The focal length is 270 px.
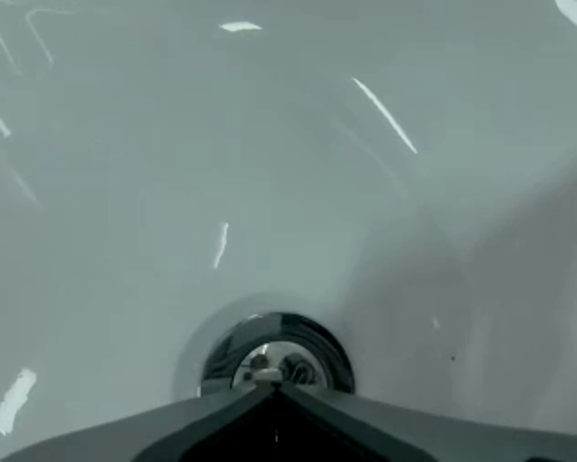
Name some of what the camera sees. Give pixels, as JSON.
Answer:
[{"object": "stopper", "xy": [274, 357]}]

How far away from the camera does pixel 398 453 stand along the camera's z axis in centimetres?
5.5

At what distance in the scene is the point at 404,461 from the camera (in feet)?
0.172

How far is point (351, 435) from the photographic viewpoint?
2.48 inches

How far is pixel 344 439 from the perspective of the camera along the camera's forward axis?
64mm

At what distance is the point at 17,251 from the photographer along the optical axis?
0.324 ft

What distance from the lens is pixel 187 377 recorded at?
0.115 meters

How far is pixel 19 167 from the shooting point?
106mm
